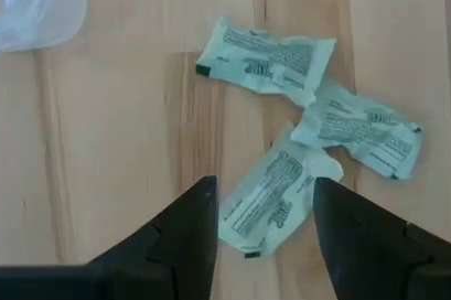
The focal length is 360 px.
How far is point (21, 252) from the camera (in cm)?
15.7
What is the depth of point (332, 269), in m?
0.091
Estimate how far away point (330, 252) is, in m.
0.092
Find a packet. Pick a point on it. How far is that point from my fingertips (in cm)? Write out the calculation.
Where the fingertips would meet: pixel (267, 193), depth ≈ 11.0 cm
Packet: pixel (274, 65), depth ≈ 15.4 cm
Ahead = object depth - fingertip depth = 15.4 - 11.0 = 4.4 cm
Right of the fingertips ≈ 0.7 cm
Down from the fingertips ≈ -4.7 cm
Distance = √(ahead² + right² + down²) = √(4.4² + 0.7² + (-4.7)²) = 6.5 cm
